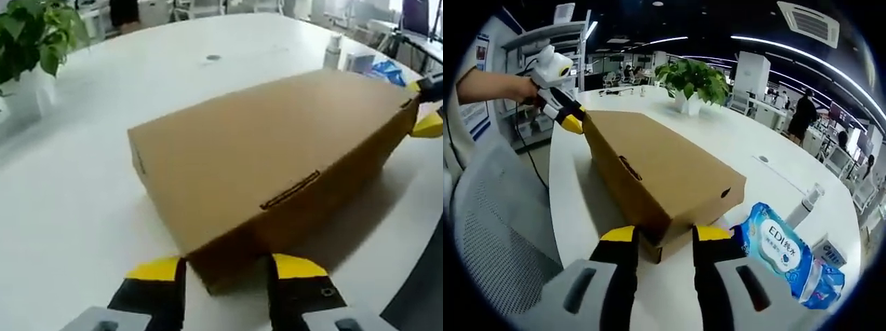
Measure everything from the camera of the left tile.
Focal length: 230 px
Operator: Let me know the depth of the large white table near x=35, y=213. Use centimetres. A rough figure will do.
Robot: 24 centimetres
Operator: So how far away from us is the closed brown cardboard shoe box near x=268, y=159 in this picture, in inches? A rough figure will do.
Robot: 5 inches
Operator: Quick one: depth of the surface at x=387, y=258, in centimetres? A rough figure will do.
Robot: 19 centimetres
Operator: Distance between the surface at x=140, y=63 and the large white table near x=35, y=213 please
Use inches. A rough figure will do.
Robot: 19 inches
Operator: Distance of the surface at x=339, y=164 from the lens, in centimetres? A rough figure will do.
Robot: 12 centimetres
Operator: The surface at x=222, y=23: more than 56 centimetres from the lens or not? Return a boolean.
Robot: true
